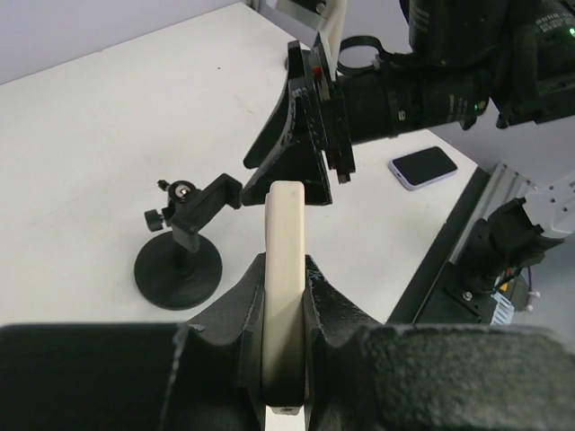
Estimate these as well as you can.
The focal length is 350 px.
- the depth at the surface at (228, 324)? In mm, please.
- 77 mm.
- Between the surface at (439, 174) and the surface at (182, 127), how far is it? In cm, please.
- 49.8 cm.
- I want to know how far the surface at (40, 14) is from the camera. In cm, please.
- 54.3 cm.
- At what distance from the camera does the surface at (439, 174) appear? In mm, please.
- 701 mm.
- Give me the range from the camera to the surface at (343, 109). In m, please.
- 0.240 m.
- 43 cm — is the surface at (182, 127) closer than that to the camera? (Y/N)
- N.
